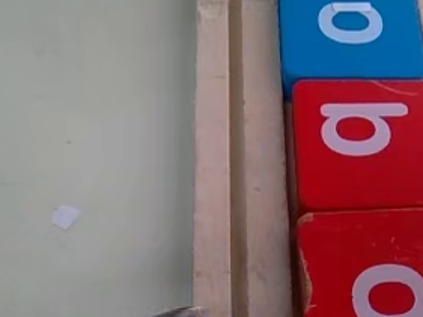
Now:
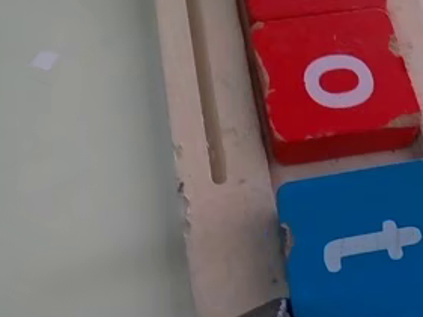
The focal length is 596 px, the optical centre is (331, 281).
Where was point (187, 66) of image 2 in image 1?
[220, 249]
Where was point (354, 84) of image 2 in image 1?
[409, 304]
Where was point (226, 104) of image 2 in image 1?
[259, 302]
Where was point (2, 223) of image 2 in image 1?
out of view
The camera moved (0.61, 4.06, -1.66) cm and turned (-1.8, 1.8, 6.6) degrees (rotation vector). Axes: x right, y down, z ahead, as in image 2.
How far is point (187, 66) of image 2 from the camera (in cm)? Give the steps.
Same point in image 1: (220, 249)
Lens distortion: small
With the camera's turn undone = (220, 249) rotated by (1.8, -1.8, -6.6) degrees = (196, 244)
Shift in y = 244 - 66 = 178 px
Pixels from centre = 244 - 281 = -37 px
Depth = (focal length * move down - pixels from centre * move ahead) / shift = (596 * 4.06 - (-37) * (-1.66)) / 178 = (2419.76 - 61.42) / 178 = 2358.34 / 178 = 13.2 cm
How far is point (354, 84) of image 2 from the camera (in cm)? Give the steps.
Same point in image 1: (409, 304)
Lens distortion: small
With the camera's turn undone = (409, 304) rotated by (1.8, -1.8, -6.6) degrees = (391, 277)
Shift in y = 277 - 84 = 193 px
Pixels from centre = 277 - 281 = -4 px
Depth = (focal length * move down - pixels from centre * move ahead) / shift = (596 * 4.06 - (-4) * (-1.66)) / 193 = (2419.76 - 6.64) / 193 = 2413.12 / 193 = 12.5 cm
